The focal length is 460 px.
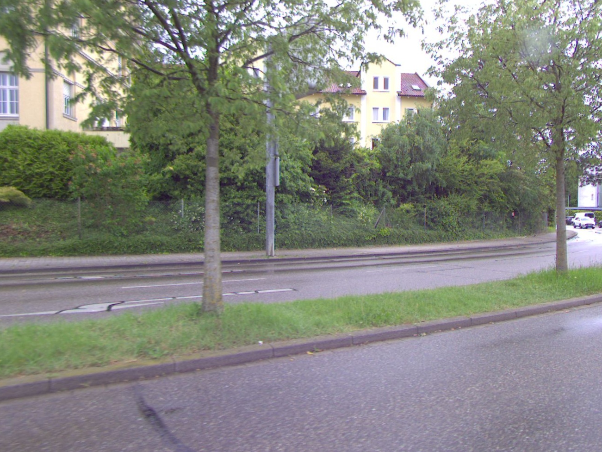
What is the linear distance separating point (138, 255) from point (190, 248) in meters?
1.99

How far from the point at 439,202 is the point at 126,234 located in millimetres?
15422

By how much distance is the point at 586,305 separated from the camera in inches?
291

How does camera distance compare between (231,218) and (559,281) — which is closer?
(559,281)

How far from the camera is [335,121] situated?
6237mm

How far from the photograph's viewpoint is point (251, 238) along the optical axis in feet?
54.5

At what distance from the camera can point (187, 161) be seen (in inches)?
638

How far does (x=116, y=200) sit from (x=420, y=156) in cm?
1500

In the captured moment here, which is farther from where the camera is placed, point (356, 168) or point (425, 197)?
point (425, 197)

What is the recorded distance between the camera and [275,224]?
58.6ft

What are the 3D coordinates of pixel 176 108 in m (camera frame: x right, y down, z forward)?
(-1.41, -1.29, 5.29)

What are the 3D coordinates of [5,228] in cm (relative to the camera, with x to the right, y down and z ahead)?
(-871, 4, 1411)

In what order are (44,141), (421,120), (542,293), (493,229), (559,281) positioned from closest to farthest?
(542,293) < (559,281) < (44,141) < (421,120) < (493,229)

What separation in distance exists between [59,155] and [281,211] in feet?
25.8

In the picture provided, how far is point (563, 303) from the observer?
7.44 meters

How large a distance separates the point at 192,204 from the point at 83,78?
10.3 meters

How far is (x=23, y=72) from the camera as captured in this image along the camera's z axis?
18.5ft

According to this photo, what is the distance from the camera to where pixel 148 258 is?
13070 millimetres

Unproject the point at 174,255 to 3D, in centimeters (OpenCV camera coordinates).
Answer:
(-375, 84, 1391)

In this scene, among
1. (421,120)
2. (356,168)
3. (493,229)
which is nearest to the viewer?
(356,168)

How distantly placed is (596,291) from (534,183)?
82.2ft

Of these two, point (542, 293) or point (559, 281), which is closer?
point (542, 293)

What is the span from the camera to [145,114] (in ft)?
18.1
